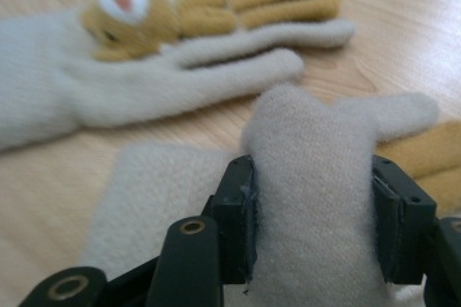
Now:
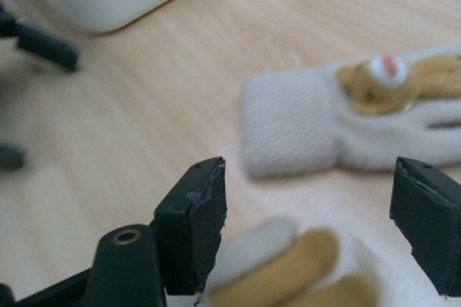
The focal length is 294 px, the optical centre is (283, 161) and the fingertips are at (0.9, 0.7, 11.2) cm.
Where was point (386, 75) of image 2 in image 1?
[120, 10]
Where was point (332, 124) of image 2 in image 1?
[57, 76]
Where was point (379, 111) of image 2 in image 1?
[125, 55]
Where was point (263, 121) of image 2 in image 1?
out of view
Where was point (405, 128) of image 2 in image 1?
[154, 72]
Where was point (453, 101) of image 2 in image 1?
[217, 37]
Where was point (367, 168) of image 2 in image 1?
[112, 125]
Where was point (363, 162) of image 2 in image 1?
[103, 117]
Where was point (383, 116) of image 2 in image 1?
[130, 61]
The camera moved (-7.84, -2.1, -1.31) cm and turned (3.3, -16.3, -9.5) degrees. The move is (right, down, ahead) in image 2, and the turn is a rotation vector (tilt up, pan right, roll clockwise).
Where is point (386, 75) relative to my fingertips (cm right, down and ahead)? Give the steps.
Same point in image 1: (120, 10)
Lens distortion: small
With the camera's turn undone = (120, 10) rotated by (-3.3, 16.3, 9.5) degrees = (241, 28)
Disparity in x = 241 - 386 = -145 px
Pixels from centre = 241 - 283 = -42 px
Depth = (focal length × move right - pixels from centre × move ahead) / disparity = (294 × (-7.84) - (-42) × (-1.31)) / (-145) = (-2304.96 - 55.02) / (-145) = -2359.98 / (-145) = 16.3 cm
Right of the camera = (x - centre x) × depth / focal length = (386 - 283) × 16.3 / 294 = 5.7 cm
Down from the camera = (y - centre y) × depth / focal length = (75 - 161) × 16.3 / 294 = -4.8 cm
Offset = (right, down, depth) - fingertips = (5.7, -4.8, 16.3) - (0.9, 0.7, 11.2) = (4.8, -5.5, 5.1) cm
Between the fingers? no
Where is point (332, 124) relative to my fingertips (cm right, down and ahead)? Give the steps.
Same point in image 1: (57, 76)
Lens distortion: small
With the camera's turn undone = (57, 76) rotated by (-3.3, 16.3, 9.5) degrees = (183, 81)
Disparity in x = 183 - 332 = -149 px
Pixels from centre = 183 - 283 = -100 px
Depth = (focal length × move right - pixels from centre × move ahead) / disparity = (294 × (-7.84) - (-100) × (-1.31)) / (-149) = (-2304.96 - 131) / (-149) = -2435.96 / (-149) = 16.3 cm
Right of the camera = (x - centre x) × depth / focal length = (332 - 283) × 16.3 / 294 = 2.7 cm
Down from the camera = (y - centre y) × depth / focal length = (124 - 161) × 16.3 / 294 = -2.1 cm
Offset = (right, down, depth) - fingertips = (2.7, -2.1, 16.3) - (0.9, 0.7, 11.2) = (1.8, -2.8, 5.1) cm
Between the fingers? no
